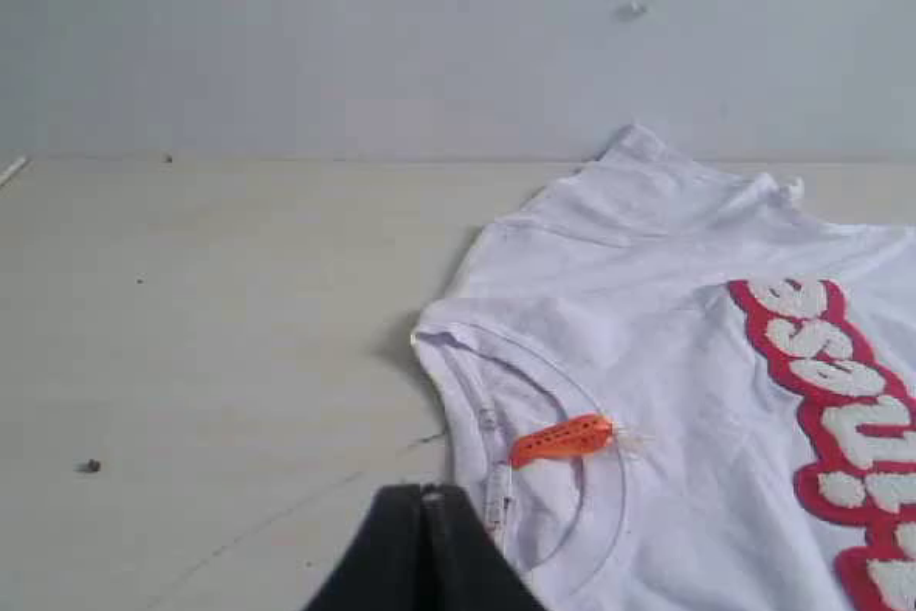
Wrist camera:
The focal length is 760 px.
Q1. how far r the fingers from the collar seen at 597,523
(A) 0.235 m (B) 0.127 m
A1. A

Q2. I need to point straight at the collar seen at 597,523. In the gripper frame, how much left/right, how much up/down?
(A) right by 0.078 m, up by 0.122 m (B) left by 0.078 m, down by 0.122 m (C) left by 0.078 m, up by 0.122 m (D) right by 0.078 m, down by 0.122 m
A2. D

